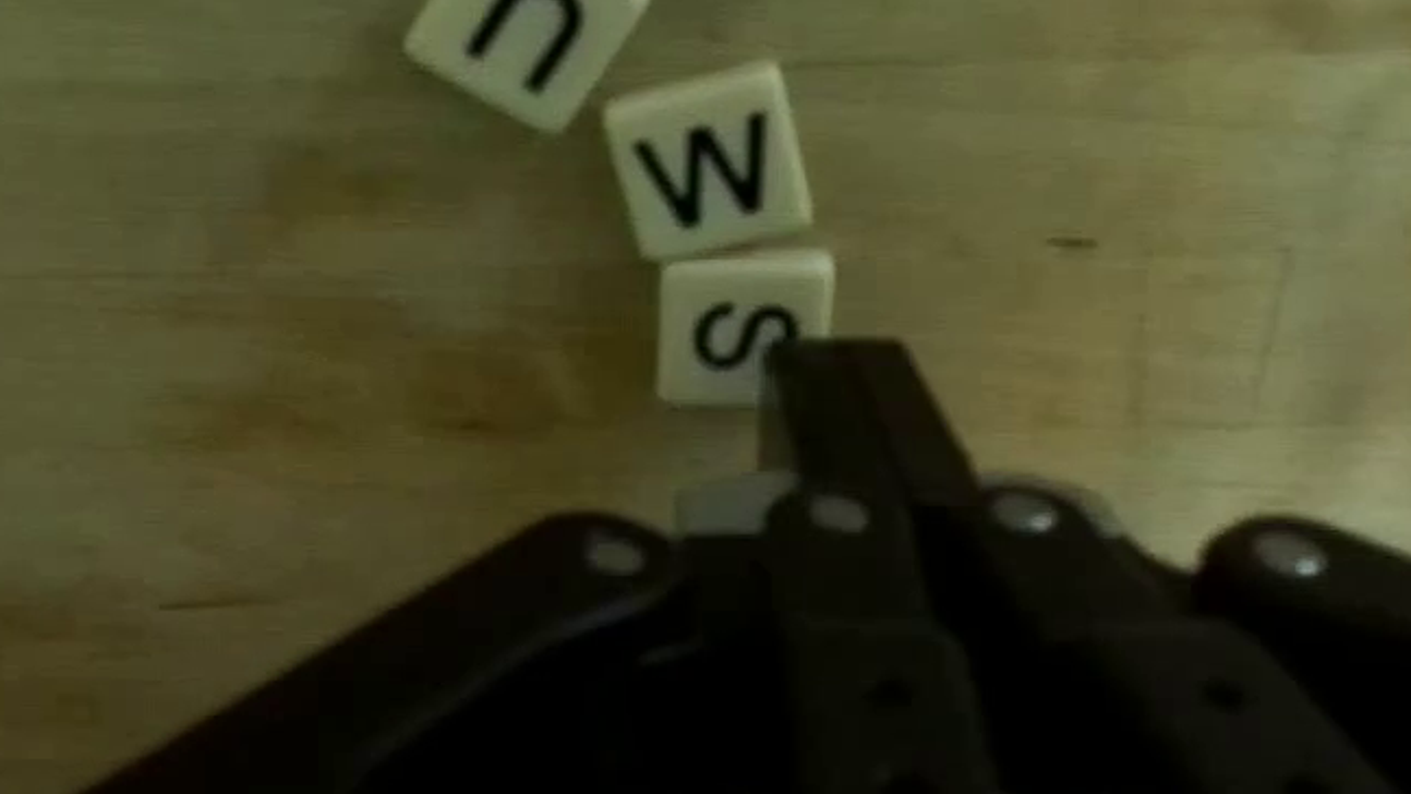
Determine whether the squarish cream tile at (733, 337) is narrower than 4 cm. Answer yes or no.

yes

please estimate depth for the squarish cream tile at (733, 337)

17.8 cm

